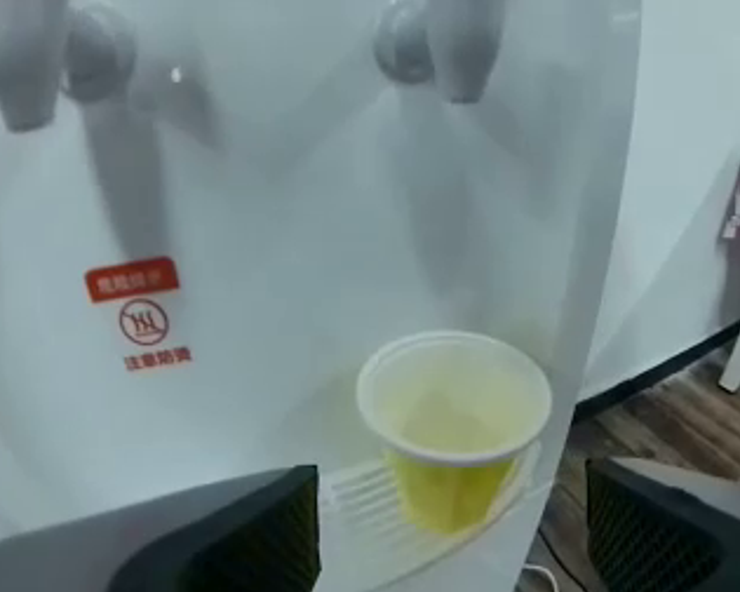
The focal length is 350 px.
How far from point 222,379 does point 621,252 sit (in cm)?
67.2

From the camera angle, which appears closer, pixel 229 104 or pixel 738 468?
pixel 229 104

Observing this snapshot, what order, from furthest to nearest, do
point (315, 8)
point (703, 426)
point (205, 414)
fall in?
1. point (703, 426)
2. point (205, 414)
3. point (315, 8)

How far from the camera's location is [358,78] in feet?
0.360

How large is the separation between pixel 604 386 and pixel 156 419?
857 mm

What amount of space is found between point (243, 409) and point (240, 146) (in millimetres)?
100

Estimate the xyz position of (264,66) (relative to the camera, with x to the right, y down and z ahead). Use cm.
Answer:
(-3.6, -7.1, 10.3)

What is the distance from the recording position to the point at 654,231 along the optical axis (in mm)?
548

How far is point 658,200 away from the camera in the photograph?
1.711 ft

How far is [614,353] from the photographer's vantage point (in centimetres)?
65.7

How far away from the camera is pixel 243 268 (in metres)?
0.124

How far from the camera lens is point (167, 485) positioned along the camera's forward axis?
148 millimetres

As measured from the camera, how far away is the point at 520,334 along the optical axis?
168mm

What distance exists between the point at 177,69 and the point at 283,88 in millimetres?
33

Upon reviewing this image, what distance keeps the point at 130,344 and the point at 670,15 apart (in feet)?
2.646

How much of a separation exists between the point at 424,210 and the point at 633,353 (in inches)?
32.24

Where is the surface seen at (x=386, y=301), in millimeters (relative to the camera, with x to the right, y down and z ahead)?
(6, 2, 143)

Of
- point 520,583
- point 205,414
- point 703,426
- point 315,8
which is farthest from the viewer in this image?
point 703,426

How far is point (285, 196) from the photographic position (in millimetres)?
119

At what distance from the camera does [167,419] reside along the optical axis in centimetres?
13.7

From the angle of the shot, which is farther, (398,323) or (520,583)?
(520,583)

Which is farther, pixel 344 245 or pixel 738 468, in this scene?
pixel 738 468

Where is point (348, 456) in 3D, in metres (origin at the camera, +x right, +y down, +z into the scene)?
(-0.012, 0.078, 0.167)
